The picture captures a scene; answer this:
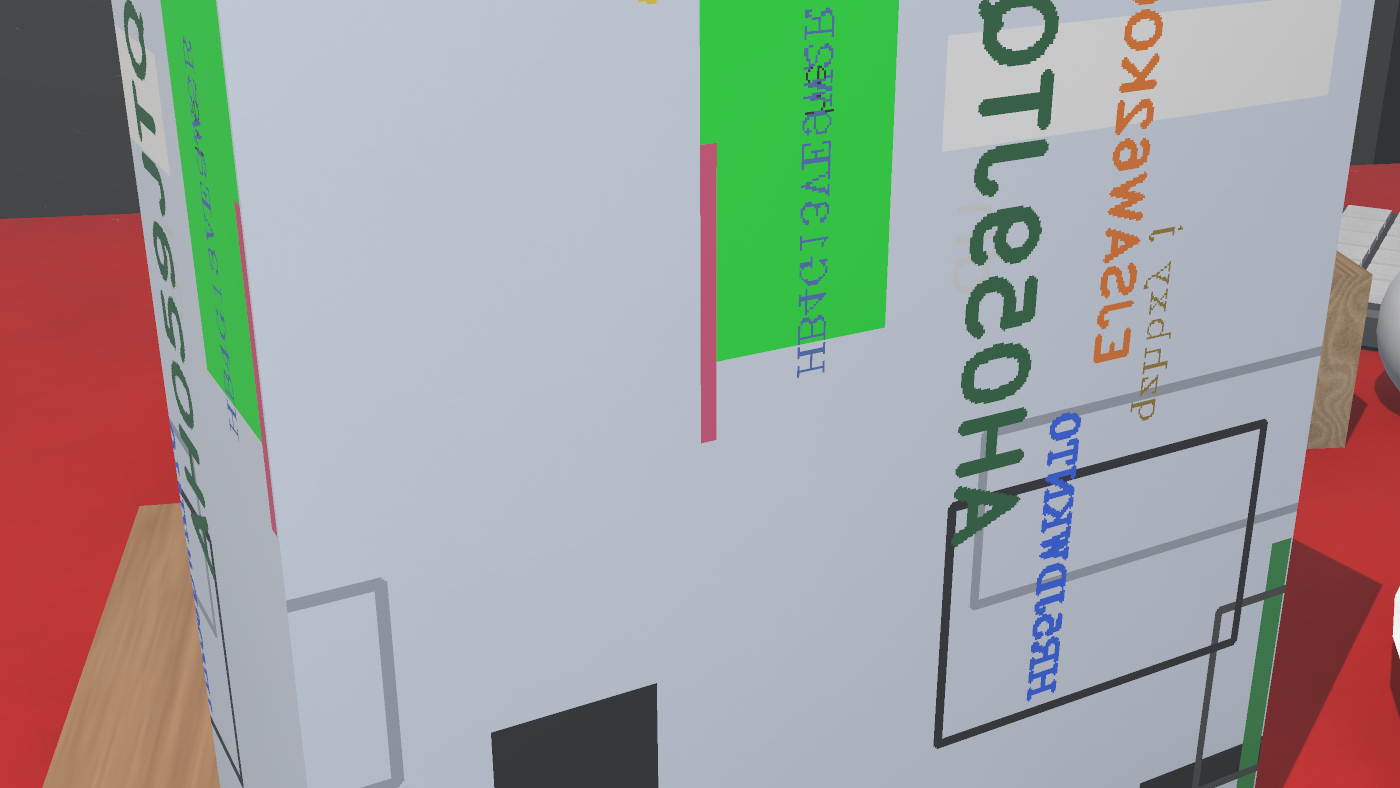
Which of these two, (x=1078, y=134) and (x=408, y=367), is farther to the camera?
(x=1078, y=134)

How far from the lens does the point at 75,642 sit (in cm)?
36.8

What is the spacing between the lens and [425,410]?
0.596 feet

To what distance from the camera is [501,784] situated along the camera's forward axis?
0.671ft

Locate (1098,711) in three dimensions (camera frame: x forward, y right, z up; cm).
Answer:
(25.8, 6.3, -5.1)

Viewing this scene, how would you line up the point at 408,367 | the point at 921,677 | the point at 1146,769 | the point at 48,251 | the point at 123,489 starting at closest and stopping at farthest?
the point at 408,367 < the point at 921,677 < the point at 1146,769 < the point at 123,489 < the point at 48,251

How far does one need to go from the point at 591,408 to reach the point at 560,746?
46 mm

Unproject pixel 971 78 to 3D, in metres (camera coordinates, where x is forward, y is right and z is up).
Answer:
(0.203, 0.034, 0.040)

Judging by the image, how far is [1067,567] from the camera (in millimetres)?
243

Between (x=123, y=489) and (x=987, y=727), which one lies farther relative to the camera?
(x=123, y=489)

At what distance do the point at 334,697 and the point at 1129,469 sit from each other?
122 mm

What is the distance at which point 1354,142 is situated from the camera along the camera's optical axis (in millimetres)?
1038

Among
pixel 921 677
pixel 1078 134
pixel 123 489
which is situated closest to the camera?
pixel 1078 134

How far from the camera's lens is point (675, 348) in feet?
0.641

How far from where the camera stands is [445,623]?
19.2 centimetres

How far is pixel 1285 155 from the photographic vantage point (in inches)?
9.29

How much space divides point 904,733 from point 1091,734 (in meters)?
0.039

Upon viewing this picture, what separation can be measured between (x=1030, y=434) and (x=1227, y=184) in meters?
0.046

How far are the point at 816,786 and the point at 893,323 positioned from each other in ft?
0.228

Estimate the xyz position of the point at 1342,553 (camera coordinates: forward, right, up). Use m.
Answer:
(0.406, 0.161, -0.040)

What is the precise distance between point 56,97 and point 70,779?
73.7 centimetres

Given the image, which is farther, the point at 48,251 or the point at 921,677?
the point at 48,251

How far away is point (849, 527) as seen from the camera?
0.718 ft
